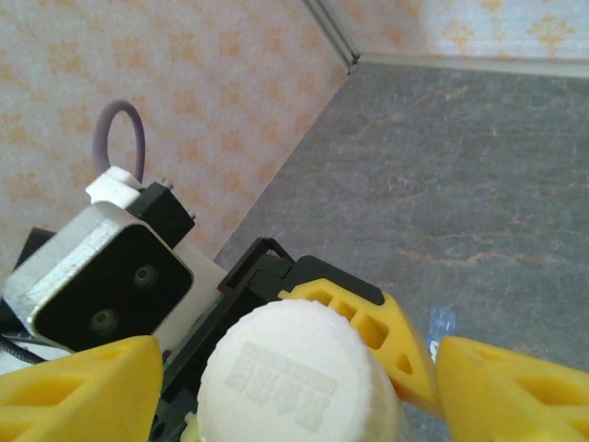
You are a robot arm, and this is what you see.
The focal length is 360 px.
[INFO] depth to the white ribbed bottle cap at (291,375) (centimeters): 7.7
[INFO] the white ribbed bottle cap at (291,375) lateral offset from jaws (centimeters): 0.2 left
